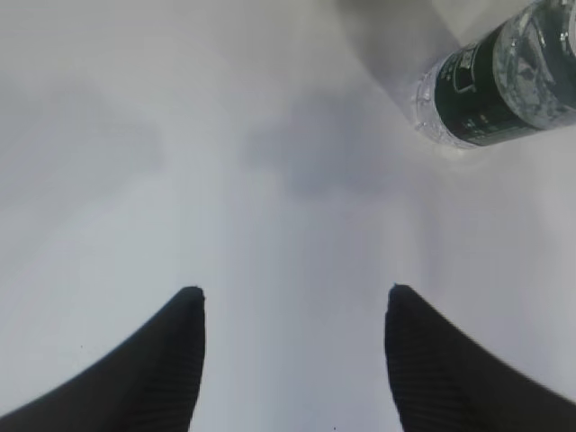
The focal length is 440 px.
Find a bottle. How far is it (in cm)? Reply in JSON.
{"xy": [507, 87], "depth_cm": 19.0}
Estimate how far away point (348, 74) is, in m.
0.262
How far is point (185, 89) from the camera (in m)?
0.245
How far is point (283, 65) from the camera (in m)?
0.255
